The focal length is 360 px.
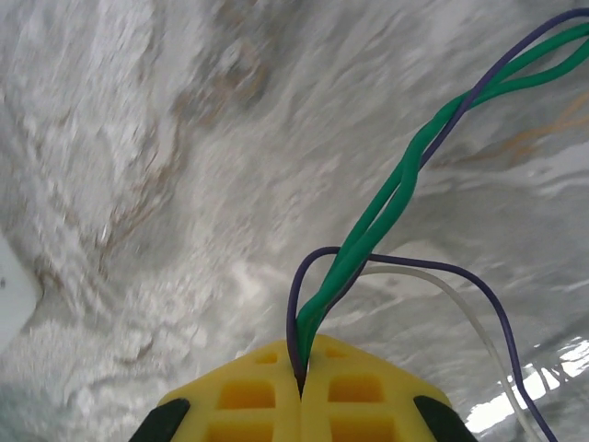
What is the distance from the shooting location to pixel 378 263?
129mm

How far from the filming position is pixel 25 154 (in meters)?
0.21

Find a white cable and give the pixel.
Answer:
(442, 285)

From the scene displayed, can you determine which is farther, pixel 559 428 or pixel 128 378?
pixel 128 378

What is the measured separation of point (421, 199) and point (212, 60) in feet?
0.32

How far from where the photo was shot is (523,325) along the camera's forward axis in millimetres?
111

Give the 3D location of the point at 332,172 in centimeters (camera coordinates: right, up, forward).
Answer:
(1.3, 1.8, 13.0)

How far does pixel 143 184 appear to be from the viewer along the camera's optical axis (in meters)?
0.17

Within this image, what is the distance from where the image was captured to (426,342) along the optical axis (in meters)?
0.13

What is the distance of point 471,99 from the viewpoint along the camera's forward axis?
10.3cm

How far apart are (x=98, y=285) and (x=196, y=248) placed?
8.2cm

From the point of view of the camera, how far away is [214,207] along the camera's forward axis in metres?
0.16

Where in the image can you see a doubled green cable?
(386,207)

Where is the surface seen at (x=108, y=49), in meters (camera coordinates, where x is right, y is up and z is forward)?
(-0.088, 0.081, 0.168)

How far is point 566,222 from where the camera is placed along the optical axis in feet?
0.33

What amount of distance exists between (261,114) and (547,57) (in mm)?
91

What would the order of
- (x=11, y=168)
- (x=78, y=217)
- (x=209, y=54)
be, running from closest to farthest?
1. (x=209, y=54)
2. (x=78, y=217)
3. (x=11, y=168)

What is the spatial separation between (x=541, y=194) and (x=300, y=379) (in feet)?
0.28

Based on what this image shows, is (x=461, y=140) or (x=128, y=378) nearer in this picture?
(x=461, y=140)
